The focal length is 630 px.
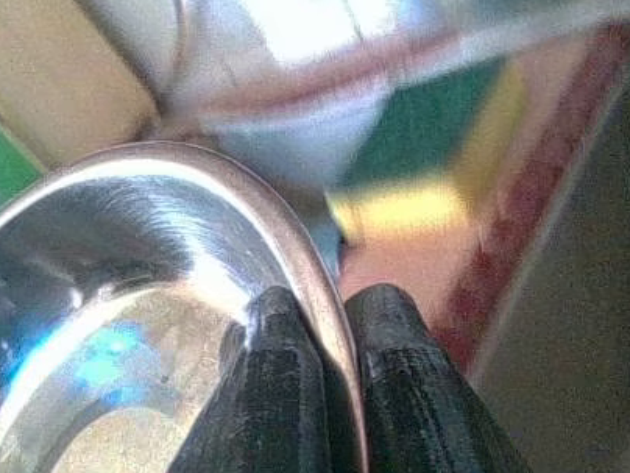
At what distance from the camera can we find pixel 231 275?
148 millimetres

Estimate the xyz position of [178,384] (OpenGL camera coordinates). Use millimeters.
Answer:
(-33, -36, -150)

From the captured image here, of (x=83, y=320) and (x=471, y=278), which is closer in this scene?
(x=83, y=320)

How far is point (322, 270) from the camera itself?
0.307 ft

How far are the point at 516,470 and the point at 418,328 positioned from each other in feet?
0.08

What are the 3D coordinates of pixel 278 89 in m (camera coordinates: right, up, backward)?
(-0.034, 0.132, -0.578)

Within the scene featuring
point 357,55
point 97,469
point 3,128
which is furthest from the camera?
point 3,128

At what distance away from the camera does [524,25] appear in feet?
1.14

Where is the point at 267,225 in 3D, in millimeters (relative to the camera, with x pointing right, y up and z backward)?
(-8, 2, -105)

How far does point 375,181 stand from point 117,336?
0.15 meters

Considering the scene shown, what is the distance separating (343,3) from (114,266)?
445 millimetres

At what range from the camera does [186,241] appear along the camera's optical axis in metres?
0.15

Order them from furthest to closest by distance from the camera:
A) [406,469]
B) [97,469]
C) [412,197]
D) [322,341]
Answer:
[412,197], [97,469], [322,341], [406,469]

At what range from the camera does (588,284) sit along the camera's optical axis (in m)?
0.28

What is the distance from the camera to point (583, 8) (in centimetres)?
32.9

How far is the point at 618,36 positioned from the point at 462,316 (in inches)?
7.01

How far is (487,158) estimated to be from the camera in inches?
10.87

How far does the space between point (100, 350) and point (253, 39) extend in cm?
53.1

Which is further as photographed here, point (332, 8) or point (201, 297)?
point (332, 8)

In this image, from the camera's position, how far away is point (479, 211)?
0.26 meters

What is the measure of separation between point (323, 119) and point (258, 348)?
462 millimetres

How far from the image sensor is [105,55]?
0.70m
